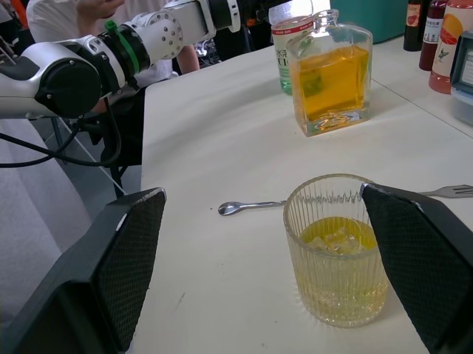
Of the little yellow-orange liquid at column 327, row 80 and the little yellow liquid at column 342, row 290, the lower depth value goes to the little yellow liquid.
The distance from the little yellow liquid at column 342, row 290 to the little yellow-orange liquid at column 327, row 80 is 10.0 inches.
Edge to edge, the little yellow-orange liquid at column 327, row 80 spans 3.5 inches.
